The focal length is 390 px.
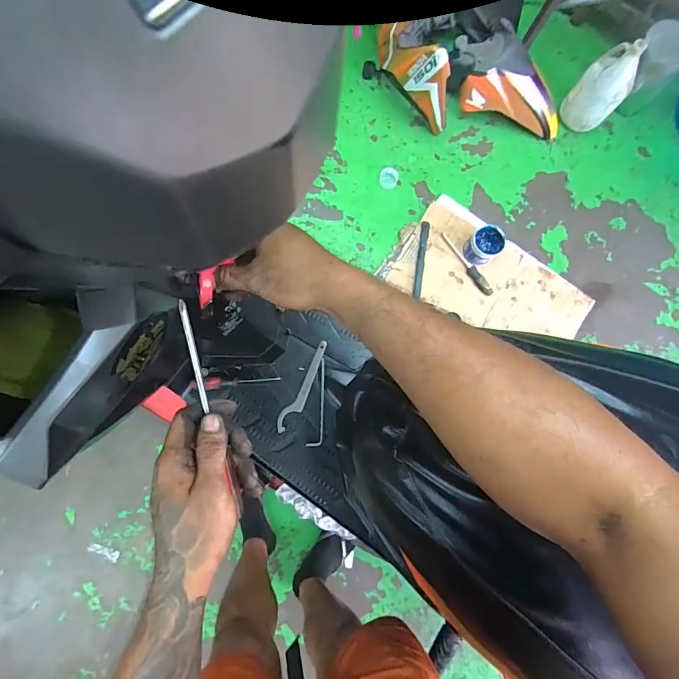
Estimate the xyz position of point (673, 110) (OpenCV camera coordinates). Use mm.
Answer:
(1166, -798, 1356)

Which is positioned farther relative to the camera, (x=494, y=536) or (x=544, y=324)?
(x=544, y=324)

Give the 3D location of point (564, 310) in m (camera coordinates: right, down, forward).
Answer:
(0.740, -0.097, 1.278)

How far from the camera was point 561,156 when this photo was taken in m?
1.352

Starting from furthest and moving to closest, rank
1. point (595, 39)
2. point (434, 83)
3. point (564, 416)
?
point (595, 39) → point (434, 83) → point (564, 416)

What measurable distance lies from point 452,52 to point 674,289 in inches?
42.82

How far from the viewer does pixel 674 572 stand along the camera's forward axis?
18.0 centimetres

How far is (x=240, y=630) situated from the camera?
2.230 ft

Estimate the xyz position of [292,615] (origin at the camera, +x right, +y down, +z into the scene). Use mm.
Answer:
(-131, 774, 1090)

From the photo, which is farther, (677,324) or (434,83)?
(677,324)

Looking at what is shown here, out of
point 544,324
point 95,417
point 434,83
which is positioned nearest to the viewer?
point 95,417

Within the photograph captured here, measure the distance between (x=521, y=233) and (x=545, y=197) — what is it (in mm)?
147

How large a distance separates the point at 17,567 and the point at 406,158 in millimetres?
1723

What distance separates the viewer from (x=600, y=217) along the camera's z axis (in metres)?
1.339

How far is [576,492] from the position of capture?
0.717 ft

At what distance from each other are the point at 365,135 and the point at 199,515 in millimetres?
1348

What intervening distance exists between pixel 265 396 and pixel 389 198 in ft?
2.872

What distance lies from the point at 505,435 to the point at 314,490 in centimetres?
51.3

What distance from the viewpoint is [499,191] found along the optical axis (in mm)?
1333

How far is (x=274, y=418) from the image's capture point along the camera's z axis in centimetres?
72.5

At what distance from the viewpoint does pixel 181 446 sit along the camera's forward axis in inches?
12.31

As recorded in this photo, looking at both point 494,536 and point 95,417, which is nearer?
point 494,536

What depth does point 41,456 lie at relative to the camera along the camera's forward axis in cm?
28.0
